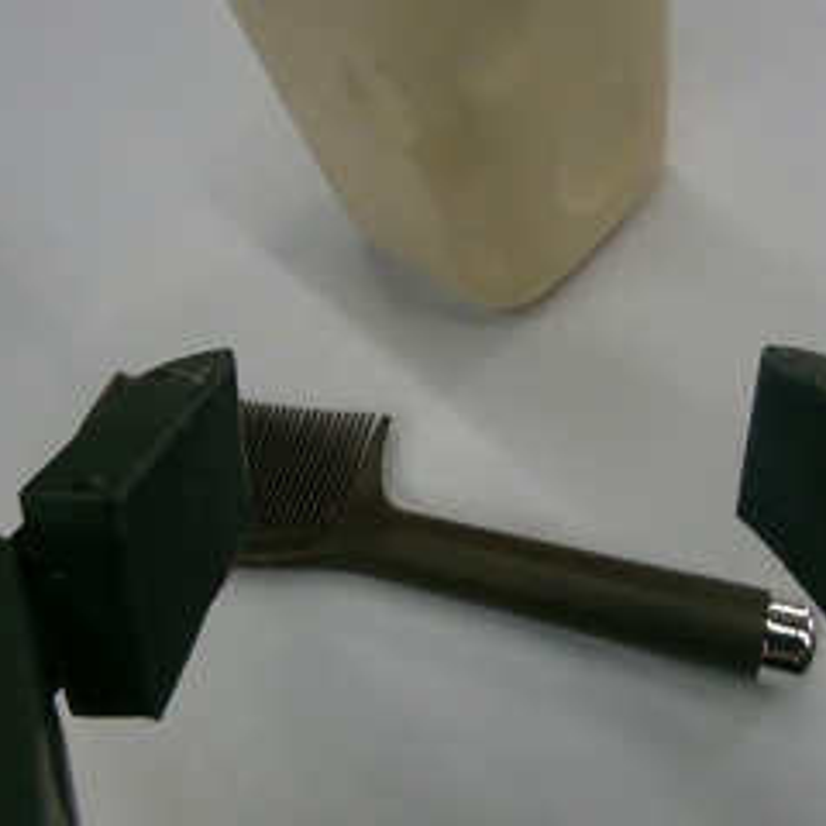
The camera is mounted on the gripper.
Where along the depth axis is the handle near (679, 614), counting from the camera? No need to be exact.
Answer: 6 in
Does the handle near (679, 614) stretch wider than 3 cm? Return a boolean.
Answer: false
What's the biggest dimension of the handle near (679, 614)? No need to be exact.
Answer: 4 in
